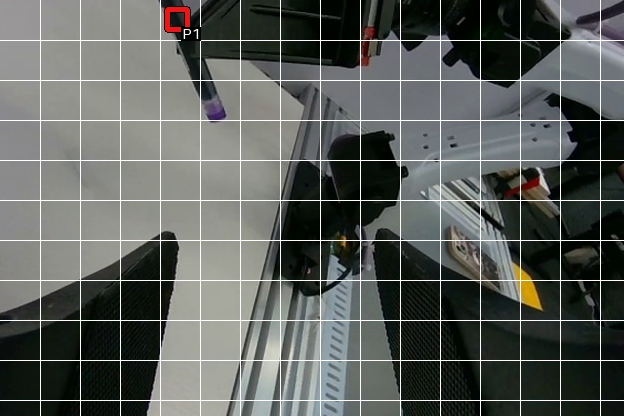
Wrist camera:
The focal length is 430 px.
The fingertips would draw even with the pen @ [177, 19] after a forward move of 9.3 cm.
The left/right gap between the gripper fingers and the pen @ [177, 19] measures 4.1 cm left.
